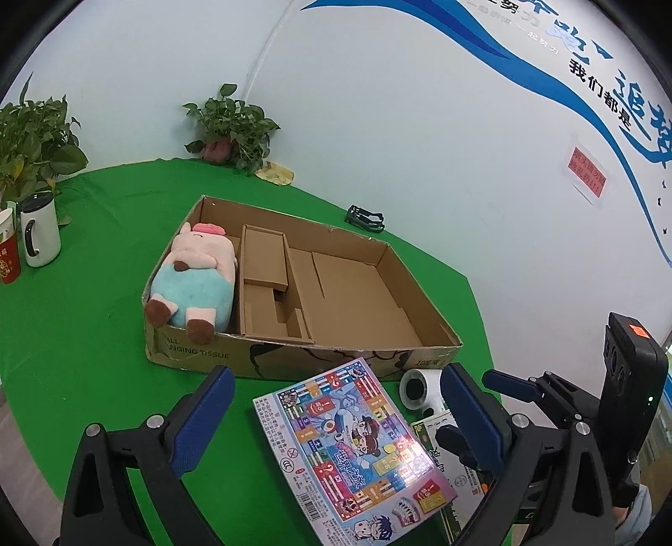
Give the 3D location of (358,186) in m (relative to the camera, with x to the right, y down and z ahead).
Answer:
(0.099, -0.430, 1.021)

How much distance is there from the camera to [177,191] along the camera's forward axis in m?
0.61

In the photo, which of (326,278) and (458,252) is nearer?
(326,278)

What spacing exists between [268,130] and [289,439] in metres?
1.19

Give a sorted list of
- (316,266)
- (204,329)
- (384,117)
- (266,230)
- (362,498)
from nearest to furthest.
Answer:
(362,498)
(204,329)
(266,230)
(316,266)
(384,117)

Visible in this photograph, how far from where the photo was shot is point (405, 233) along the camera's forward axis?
1031 millimetres

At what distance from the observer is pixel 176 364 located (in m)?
0.24

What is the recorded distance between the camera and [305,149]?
1.02 m

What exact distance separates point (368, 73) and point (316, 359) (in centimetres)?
112.0

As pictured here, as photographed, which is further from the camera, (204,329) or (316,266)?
(316,266)

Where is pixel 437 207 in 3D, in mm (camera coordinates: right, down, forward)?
(412, -325, 938)

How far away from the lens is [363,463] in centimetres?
18.4

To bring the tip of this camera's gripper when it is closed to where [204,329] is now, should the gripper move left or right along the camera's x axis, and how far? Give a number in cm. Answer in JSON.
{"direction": "left", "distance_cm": 11.4}

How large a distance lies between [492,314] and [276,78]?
1511 mm

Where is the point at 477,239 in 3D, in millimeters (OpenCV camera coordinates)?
(581, -203, 925)

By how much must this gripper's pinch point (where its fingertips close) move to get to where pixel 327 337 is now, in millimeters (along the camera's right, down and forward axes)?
(-11, 37, 241)

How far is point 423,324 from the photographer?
445mm

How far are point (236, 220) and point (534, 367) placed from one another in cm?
147.3

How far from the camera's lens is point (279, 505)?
0.558 feet

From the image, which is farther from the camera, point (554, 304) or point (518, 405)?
point (518, 405)

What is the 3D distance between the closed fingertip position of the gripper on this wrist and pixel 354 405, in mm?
125

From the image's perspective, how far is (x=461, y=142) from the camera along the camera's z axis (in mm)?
797

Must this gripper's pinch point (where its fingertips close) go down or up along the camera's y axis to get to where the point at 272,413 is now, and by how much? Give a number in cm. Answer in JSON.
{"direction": "down", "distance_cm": 8.3}

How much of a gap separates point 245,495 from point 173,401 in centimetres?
12.0

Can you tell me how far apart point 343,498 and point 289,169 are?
1.20 m

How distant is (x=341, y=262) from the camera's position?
58.8 centimetres

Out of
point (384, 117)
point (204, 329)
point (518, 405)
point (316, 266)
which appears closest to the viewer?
point (204, 329)
